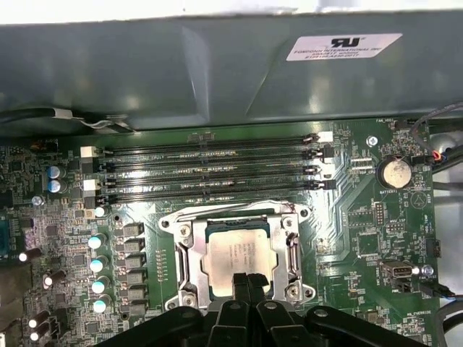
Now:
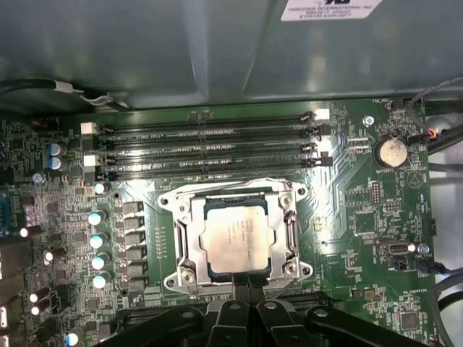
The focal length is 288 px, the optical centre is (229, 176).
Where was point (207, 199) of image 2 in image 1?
[208, 222]
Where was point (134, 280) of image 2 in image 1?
[135, 304]
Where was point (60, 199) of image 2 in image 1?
[59, 222]
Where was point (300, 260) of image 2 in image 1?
[303, 283]
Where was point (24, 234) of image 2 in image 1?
[23, 258]
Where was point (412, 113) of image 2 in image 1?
[416, 133]
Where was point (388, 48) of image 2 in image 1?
[394, 79]
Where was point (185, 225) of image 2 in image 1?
[186, 248]
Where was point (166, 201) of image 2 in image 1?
[167, 223]
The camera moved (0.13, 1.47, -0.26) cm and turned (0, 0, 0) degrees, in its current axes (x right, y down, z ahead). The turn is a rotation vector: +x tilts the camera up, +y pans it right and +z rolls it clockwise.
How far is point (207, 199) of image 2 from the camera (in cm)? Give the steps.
Same point in image 1: (208, 222)
Lens distortion: small
Without the rotation = (208, 222) rotated by (0, 0, 0) degrees = (208, 222)
Disparity in y = 222 - 199 = 23 px
Pixels from centre = 222 - 176 = 46 px
Depth = (focal length * move down - pixels from centre * move ahead) / disparity = (288 * 1.47 - 46 * (-0.26)) / 23 = (423.36 - (-11.96)) / 23 = 435.32 / 23 = 18.9 cm
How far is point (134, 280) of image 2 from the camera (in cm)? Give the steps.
Same point in image 1: (135, 304)
Lens distortion: small
Without the rotation = (135, 304) rotated by (0, 0, 0) degrees = (135, 304)
Disparity in y = 304 - 280 = 24 px
Pixels from centre = 304 - 176 = 128 px
Depth = (focal length * move down - pixels from centre * move ahead) / disparity = (288 * 1.47 - 128 * (-0.26)) / 24 = (423.36 - (-33.28)) / 24 = 456.64 / 24 = 19.0 cm
